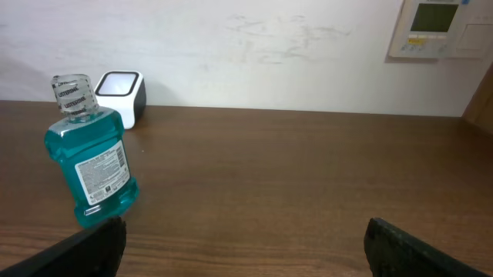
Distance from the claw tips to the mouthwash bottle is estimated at 22.3 centimetres.
